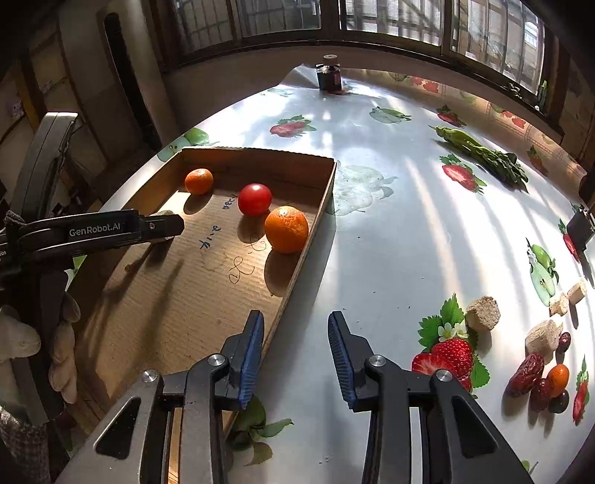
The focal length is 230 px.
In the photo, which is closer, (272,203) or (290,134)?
(272,203)

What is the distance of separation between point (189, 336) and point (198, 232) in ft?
0.329

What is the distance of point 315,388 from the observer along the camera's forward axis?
0.415 ft

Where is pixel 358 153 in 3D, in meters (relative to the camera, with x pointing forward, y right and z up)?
(0.261, 0.082, 0.131)

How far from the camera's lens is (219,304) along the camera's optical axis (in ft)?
0.529

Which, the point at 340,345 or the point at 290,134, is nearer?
the point at 340,345

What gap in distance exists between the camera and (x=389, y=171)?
23.7 centimetres

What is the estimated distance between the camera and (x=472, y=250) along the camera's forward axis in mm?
169

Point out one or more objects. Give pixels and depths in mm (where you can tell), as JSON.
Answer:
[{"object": "dark jar", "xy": [329, 76], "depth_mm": 403}, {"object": "tomato", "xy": [255, 199], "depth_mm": 191}, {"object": "dark berry", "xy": [559, 403]}, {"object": "shallow cardboard tray", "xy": [179, 290], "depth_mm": 170}]

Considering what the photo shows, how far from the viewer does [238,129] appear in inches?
13.09

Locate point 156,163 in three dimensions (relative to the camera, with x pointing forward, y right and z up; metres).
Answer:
(0.266, -0.199, 0.135)

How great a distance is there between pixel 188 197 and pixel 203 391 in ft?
0.742

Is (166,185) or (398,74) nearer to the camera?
(166,185)

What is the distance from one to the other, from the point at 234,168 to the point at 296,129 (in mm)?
136

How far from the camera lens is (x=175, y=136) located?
4.922 ft

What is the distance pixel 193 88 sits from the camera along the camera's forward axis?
4.017 feet

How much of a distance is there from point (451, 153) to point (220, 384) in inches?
15.24

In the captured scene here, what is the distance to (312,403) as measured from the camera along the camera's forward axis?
0.121 meters
